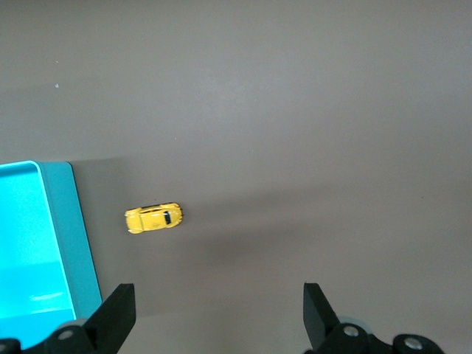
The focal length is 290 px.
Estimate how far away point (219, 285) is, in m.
0.586
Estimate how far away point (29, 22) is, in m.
0.507
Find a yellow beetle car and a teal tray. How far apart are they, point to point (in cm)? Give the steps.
Yellow beetle car: pixel (164, 215), depth ≈ 53.1 cm
Teal tray: pixel (48, 278), depth ≈ 58.3 cm
Difference across the image ≈ 28.9 cm
Depth difference = 58.3 − 53.1 = 5.2 cm
Total distance = √(difference across the image² + depth difference²) = √(28.9² + 5.2²) = 29.4 cm
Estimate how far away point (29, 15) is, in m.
0.506
